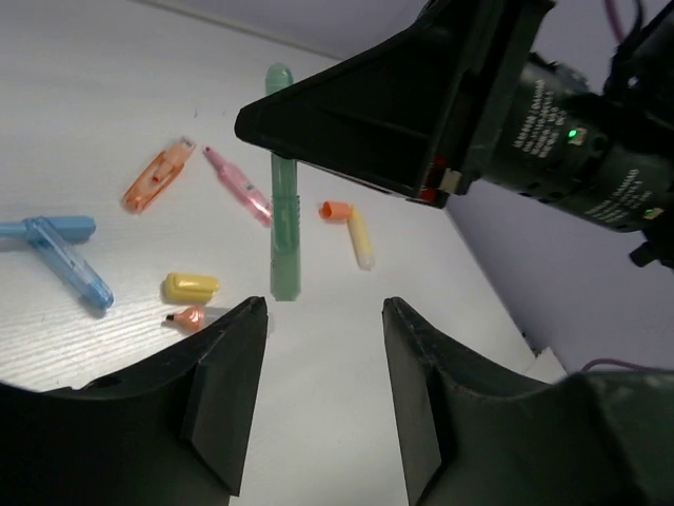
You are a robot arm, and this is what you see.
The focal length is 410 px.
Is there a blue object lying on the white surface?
Yes, there is.
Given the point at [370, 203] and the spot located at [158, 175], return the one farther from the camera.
the point at [370, 203]
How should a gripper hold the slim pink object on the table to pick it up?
Close the jaws gently across its narrow middle so that it doesn't roll or slip.
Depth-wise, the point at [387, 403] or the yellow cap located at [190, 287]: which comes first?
the yellow cap located at [190, 287]
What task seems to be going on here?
Robot grippers handling small colourful pen-like items
